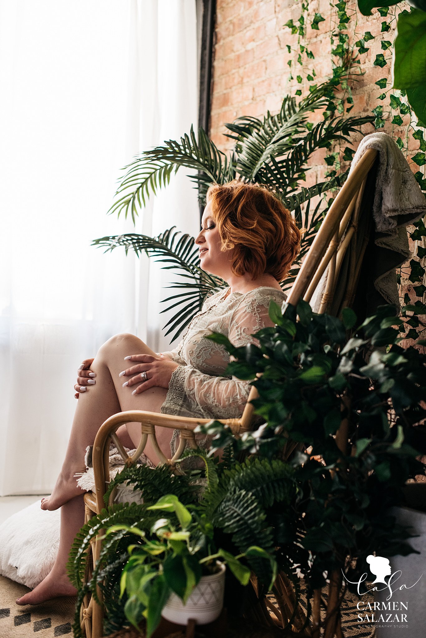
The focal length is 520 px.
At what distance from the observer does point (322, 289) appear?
1200mm

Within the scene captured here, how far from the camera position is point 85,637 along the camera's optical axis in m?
1.19

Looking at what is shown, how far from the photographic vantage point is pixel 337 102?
222 centimetres

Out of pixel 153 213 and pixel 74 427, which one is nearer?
pixel 74 427

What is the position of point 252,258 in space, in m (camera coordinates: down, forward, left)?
(-0.19, 1.63, -0.12)

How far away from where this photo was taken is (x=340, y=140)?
88.1 inches

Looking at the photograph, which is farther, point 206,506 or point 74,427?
point 74,427

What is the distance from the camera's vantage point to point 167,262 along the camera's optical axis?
2.76 metres

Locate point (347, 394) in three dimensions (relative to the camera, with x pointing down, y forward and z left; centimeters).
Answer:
(13, 87, -23)

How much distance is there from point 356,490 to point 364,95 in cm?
183

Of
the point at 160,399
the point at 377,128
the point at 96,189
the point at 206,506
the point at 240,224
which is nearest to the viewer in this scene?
the point at 206,506

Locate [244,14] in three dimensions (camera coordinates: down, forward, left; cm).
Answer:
(-174, 295, -18)

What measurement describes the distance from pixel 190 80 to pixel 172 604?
2.90 m

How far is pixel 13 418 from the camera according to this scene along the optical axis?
2.59 meters

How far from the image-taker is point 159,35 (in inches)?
117

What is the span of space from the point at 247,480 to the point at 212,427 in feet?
0.42

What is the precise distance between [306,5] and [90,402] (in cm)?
207

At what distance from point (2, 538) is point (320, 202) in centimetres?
180

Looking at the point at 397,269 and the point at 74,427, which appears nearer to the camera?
the point at 74,427

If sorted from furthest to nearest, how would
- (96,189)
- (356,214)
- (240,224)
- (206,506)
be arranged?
(96,189) → (240,224) → (356,214) → (206,506)

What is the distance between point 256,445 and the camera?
0.84m

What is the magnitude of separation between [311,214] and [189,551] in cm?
191

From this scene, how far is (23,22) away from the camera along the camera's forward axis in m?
2.55
